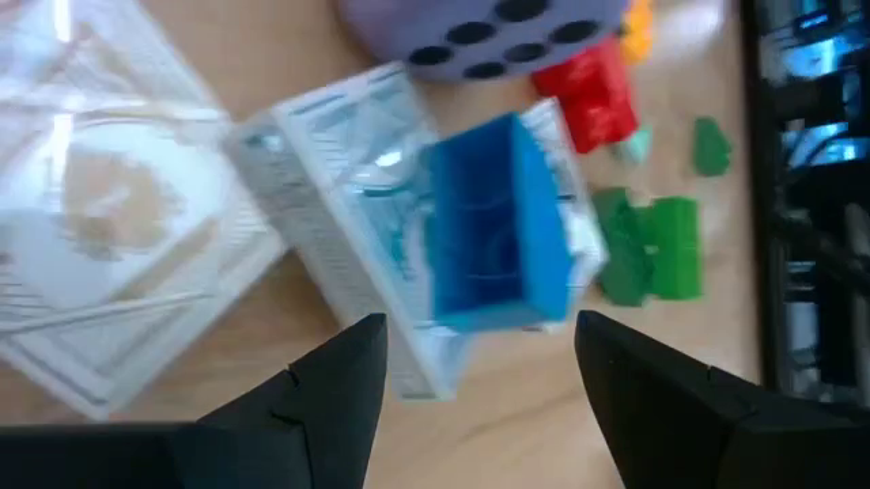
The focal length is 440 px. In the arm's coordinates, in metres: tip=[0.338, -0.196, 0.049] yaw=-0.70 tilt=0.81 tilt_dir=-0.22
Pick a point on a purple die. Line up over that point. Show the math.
Purple die: at (460, 40)
Spot straight below the gripper: (422, 315)
Offset right in the image ~ 0.022 m
Offset up in the image ~ 0.086 m
Image right, in the arm's axes = (cos(yaw), sin(yaw)) = (cos(-0.70), sin(-0.70)) = (0.765, -0.644)
Image up, in the arm's axes = (-sin(yaw), cos(yaw)) = (0.644, 0.765)
Move = offset right * image right + offset up * image up = 0.022 * (0.765, -0.644) + 0.086 * (0.644, 0.765) = (0.072, 0.052) m
New position = tip + move = (0.338, -0.196) + (0.072, 0.052) = (0.410, -0.144) m
Length of the move = sqrt(0.072**2 + 0.052**2) = 0.089 m
Lined up to begin with (within 0.02 m)? 0.089 >= 0.02, so no
